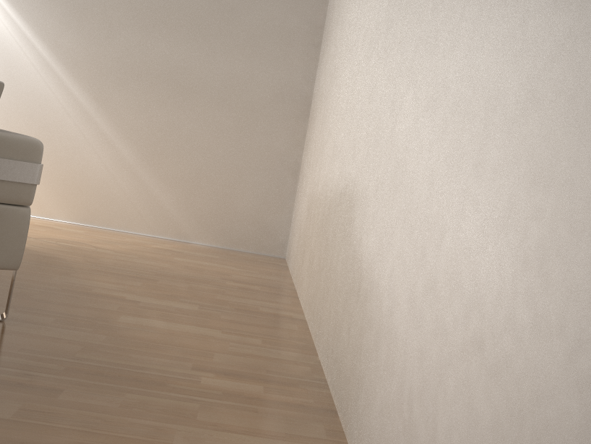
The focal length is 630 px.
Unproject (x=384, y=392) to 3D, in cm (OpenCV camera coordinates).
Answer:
(17, 33, 131)

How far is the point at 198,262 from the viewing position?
3.82 meters

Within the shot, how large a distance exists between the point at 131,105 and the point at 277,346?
9.02ft

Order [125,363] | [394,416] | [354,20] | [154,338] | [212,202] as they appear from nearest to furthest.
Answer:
1. [394,416]
2. [125,363]
3. [154,338]
4. [354,20]
5. [212,202]

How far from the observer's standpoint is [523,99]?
0.80 m

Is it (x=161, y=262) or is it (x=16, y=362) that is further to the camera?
(x=161, y=262)

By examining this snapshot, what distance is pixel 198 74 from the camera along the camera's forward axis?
4490 mm

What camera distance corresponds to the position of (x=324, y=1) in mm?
4502

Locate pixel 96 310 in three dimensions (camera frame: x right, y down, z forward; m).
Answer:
(-0.72, 0.31, 2.35)

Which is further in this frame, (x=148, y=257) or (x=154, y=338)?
(x=148, y=257)

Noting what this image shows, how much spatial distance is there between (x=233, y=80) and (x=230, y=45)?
10.1 inches

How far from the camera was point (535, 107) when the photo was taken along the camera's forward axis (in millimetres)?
763

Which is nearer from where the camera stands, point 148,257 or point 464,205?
point 464,205

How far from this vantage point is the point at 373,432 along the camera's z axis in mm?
1351

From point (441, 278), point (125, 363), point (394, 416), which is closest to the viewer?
point (441, 278)

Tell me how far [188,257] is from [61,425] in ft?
8.30

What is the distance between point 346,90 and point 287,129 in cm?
194

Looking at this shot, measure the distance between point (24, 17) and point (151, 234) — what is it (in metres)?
1.80

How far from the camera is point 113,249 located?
3.73 meters

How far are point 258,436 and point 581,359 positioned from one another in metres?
1.05

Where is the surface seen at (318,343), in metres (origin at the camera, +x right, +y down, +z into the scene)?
(0.08, 0.42, 2.30)

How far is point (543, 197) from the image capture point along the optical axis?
717mm

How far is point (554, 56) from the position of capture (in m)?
0.73
